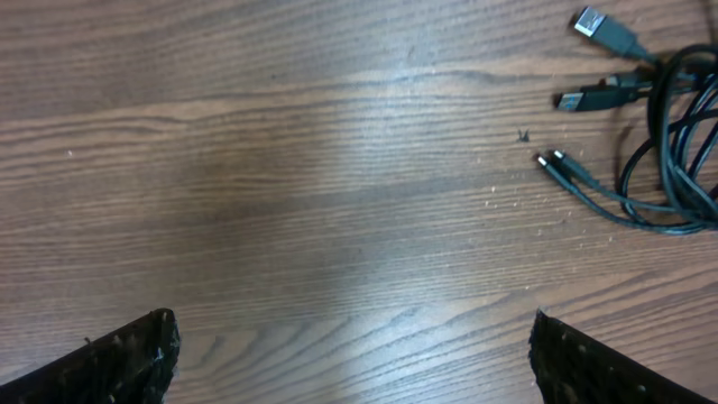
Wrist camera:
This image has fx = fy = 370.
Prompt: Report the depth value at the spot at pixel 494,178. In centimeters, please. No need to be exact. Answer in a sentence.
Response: The camera is separated from the spot at pixel 494,178 by 25 centimeters.

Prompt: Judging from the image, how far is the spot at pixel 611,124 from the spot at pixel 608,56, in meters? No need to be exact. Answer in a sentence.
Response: The real-world distance between the spot at pixel 611,124 and the spot at pixel 608,56 is approximately 0.04 meters.

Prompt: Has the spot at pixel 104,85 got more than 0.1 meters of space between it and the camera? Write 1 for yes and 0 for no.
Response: 1

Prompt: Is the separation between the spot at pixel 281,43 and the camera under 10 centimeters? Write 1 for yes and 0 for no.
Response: 0

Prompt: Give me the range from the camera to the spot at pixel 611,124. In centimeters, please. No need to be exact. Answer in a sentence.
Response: The spot at pixel 611,124 appears at a camera distance of 24 centimeters.

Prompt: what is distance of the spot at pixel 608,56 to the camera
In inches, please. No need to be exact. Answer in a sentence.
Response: From where the picture was taken, the spot at pixel 608,56 is about 9 inches away.

